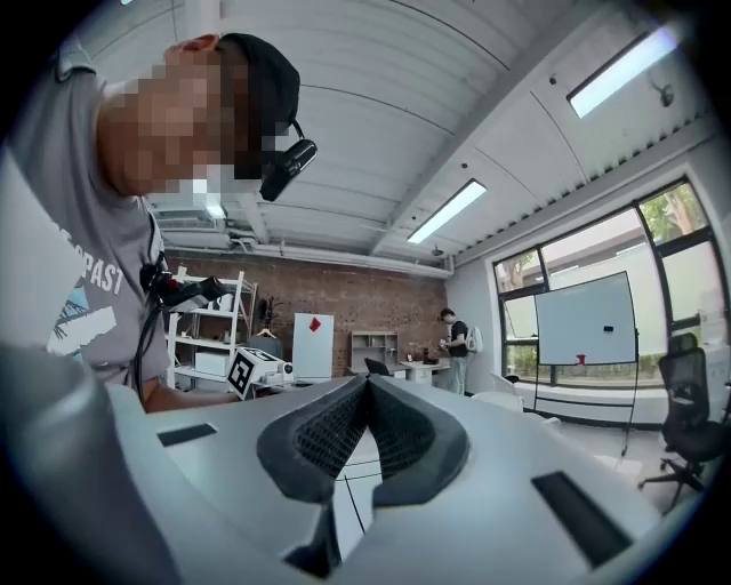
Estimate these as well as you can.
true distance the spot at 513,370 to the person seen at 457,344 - 130 centimetres.
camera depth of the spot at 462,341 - 248 centimetres.
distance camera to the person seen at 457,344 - 252 centimetres.
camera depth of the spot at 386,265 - 315 centimetres.
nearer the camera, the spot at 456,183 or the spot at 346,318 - The spot at 456,183.
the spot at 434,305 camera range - 368 centimetres.
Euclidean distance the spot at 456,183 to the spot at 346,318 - 260 centimetres.
